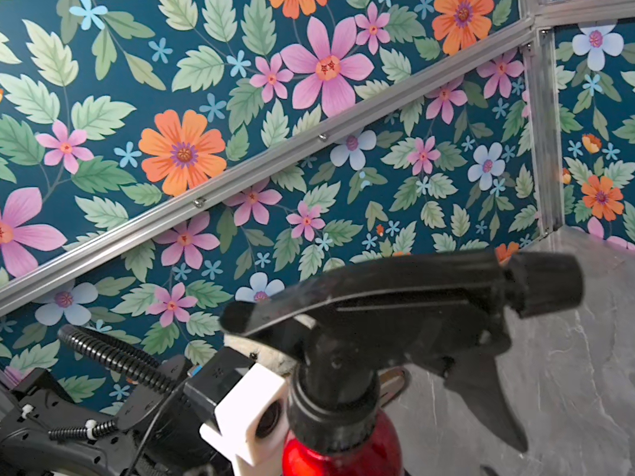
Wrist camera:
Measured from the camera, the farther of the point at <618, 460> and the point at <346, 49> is the point at <346, 49>.
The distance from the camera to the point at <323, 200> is 68.8 cm.
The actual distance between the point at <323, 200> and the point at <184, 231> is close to 23.2 cm.
